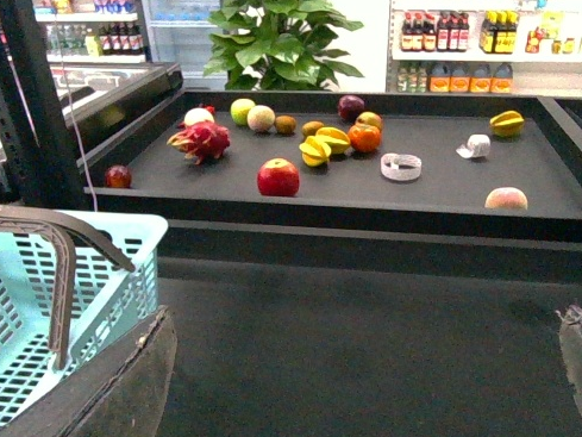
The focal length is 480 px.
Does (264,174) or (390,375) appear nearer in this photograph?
(390,375)

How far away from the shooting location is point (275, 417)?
0.597 metres

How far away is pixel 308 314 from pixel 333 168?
551mm

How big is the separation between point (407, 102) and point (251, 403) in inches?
45.58

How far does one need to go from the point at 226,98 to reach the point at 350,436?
124.8 cm

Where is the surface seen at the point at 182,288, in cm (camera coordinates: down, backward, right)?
(11.9, -81.5, -18.2)

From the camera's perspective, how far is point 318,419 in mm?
591

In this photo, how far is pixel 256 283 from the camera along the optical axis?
0.816 metres

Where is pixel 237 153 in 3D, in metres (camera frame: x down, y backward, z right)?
(-0.180, -1.306, -0.145)

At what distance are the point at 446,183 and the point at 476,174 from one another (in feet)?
0.317

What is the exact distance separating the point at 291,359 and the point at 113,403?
619 mm

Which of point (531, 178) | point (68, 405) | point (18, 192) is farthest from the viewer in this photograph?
point (531, 178)

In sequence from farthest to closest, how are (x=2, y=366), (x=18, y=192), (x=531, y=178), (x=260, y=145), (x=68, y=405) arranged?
(x=260, y=145) > (x=531, y=178) > (x=18, y=192) > (x=2, y=366) > (x=68, y=405)

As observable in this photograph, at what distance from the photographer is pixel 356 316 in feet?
2.417

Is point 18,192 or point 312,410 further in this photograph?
point 18,192

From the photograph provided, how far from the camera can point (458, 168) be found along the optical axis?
1176 mm

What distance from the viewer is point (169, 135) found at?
1.426m

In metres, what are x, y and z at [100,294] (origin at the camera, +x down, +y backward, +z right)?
(0.081, -0.518, -0.203)

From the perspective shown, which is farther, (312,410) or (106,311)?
(312,410)

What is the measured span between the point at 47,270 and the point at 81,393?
2.287 ft

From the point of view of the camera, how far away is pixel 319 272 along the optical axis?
83.4 cm

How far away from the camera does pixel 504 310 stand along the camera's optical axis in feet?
2.378

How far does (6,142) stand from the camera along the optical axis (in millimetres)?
871
